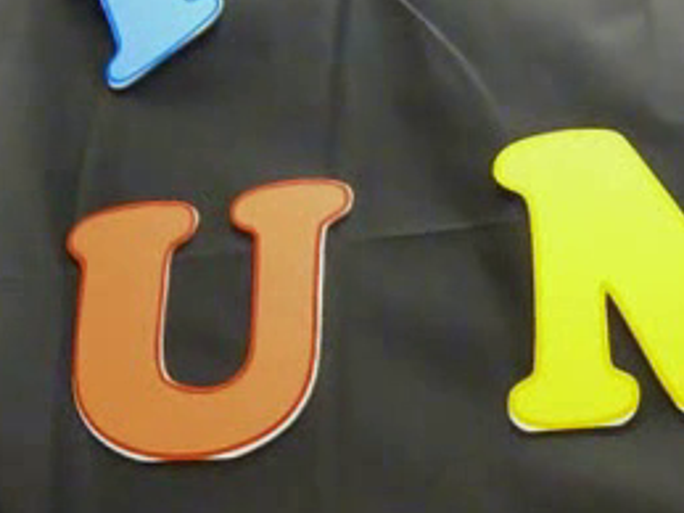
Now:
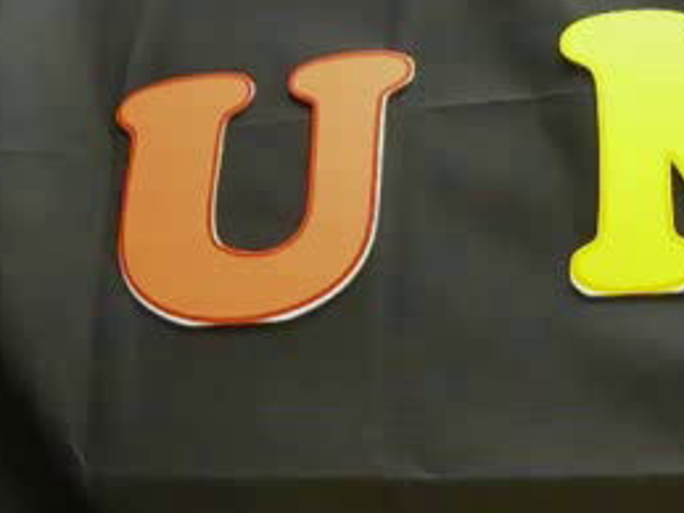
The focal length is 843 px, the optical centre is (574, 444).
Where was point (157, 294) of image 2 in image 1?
[110, 428]
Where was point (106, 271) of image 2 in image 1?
[62, 402]
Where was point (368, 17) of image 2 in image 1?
[307, 139]
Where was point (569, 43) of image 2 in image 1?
[502, 169]
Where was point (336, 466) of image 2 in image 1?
out of view
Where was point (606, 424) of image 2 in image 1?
out of view
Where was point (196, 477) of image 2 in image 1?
out of view
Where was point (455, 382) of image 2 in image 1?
out of view
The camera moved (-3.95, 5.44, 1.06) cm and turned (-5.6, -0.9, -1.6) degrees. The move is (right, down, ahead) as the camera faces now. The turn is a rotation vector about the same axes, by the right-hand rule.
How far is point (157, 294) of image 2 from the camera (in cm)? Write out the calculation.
Match in image 1: (110, 428)
Lens distortion: too large to triangulate
Depth ≈ 68.9 cm
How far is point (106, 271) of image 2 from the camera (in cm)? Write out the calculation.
Match in image 1: (62, 402)
Lens distortion: too large to triangulate
Depth ≈ 68.7 cm
